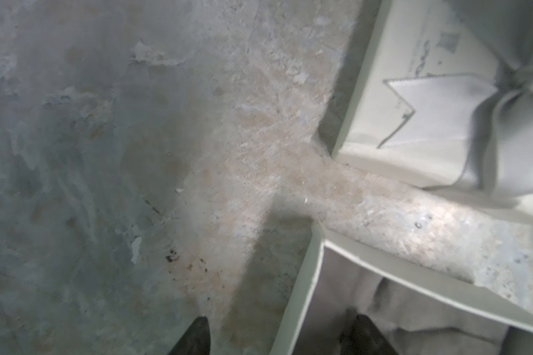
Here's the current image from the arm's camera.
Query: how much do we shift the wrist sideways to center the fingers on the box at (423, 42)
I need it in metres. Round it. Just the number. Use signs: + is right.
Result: 0.05
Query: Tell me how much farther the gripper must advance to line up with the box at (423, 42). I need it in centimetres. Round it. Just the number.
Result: 4
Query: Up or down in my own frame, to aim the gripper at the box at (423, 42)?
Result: up
